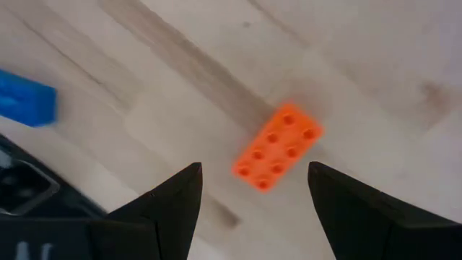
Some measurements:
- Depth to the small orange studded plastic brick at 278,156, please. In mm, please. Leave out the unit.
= 162
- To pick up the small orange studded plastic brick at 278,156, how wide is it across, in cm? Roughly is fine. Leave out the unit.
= 3
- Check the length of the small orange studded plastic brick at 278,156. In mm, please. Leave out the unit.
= 64
